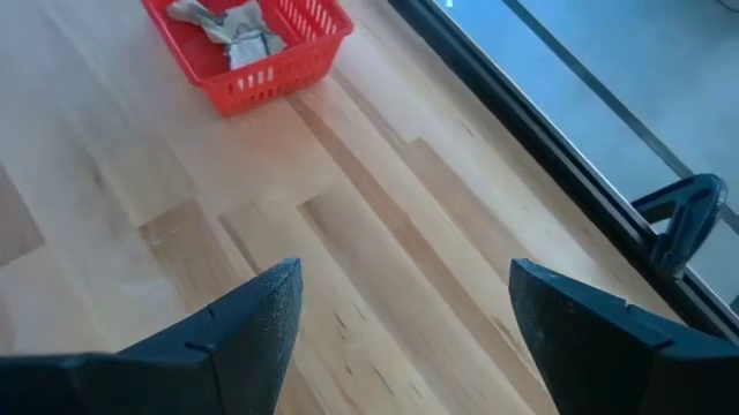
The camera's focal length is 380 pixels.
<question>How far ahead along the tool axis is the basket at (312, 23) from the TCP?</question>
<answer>roughly 8.6 inches</answer>
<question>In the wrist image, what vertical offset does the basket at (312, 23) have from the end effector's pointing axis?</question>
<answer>up by 3.5 inches</answer>
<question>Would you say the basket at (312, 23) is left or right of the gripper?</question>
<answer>left</answer>
